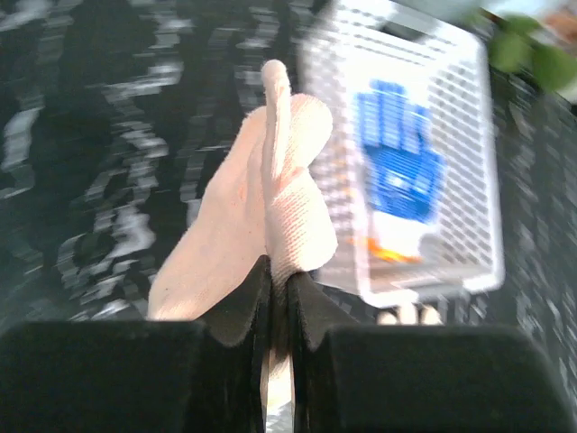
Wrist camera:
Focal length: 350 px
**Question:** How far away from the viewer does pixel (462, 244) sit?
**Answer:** About 438 mm

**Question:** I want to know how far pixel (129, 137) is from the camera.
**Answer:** About 304 mm

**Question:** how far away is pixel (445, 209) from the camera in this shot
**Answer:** About 457 mm

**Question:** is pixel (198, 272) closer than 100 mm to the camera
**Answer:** No

